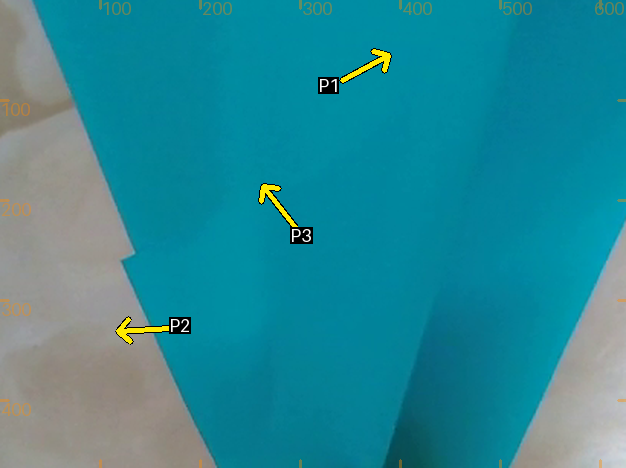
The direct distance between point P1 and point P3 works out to 2.8 cm.
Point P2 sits 10.1 cm from the camera.
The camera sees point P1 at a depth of 9.4 cm.
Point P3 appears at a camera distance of 9.7 cm.
